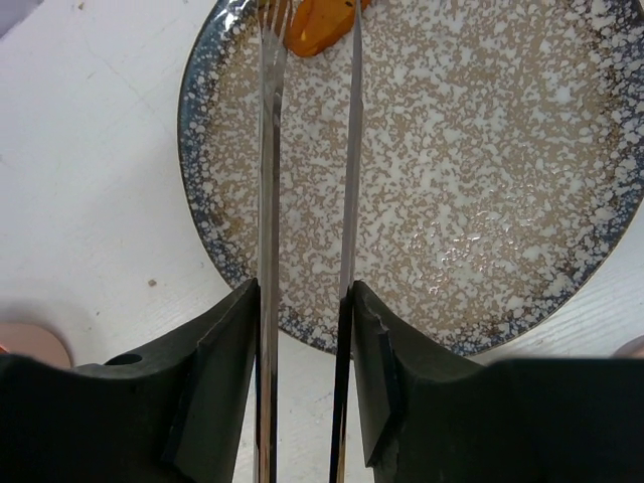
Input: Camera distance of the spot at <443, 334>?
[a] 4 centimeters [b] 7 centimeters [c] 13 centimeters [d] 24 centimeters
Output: d
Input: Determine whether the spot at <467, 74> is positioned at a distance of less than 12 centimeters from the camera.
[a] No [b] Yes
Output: a
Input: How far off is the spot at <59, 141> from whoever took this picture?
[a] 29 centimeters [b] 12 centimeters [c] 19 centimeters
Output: a
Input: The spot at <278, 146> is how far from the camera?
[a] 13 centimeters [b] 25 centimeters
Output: b
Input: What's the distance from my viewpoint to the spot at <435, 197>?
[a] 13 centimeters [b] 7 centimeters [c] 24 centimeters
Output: c
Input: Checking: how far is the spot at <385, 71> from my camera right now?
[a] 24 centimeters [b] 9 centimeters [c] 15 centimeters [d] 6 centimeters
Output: a
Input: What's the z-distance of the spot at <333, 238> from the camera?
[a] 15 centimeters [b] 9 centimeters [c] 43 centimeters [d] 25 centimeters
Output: d
